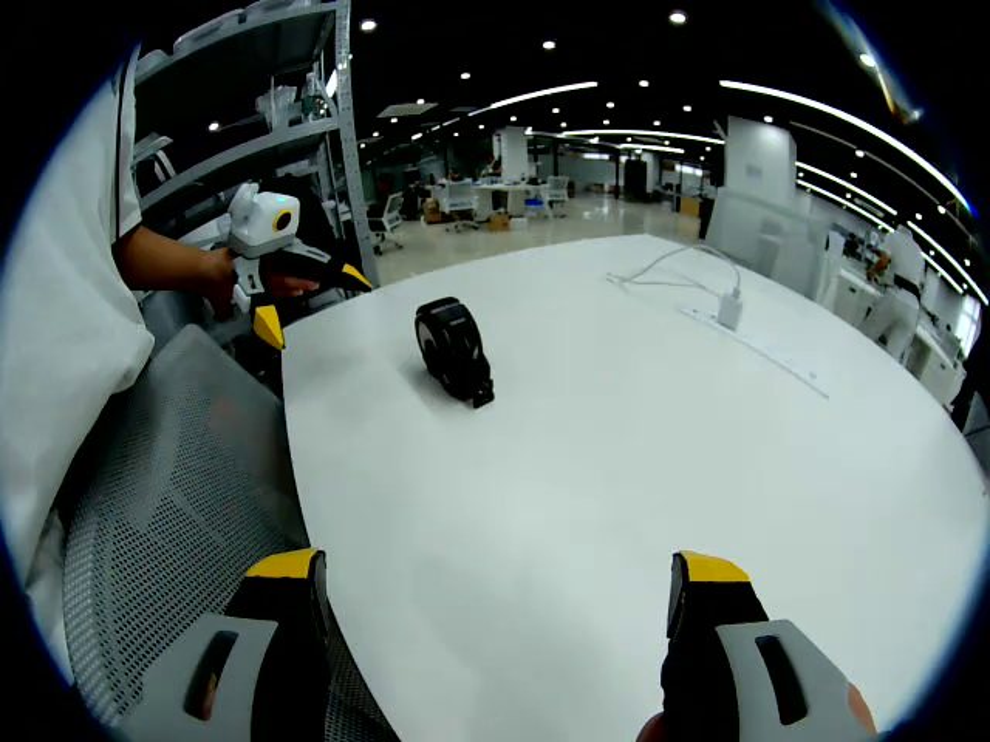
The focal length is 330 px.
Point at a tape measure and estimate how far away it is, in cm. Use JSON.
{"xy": [449, 336], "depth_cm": 29.1}
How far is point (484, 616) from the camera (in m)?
0.158
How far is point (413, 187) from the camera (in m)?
4.496
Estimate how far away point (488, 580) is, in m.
0.175
